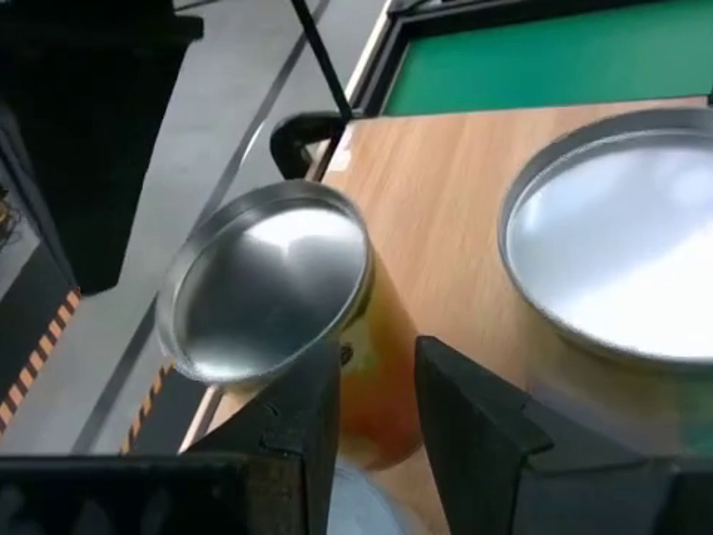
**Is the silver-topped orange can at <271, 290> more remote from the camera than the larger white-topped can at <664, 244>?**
yes

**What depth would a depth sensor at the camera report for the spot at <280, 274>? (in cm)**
about 12.1 cm

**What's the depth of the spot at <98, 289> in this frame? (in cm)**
about 13.5 cm

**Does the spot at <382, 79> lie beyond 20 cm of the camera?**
yes

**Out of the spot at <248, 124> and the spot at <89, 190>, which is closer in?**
the spot at <89, 190>

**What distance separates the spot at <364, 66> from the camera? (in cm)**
about 38.9 cm

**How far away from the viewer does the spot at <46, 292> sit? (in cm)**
about 185.1 cm

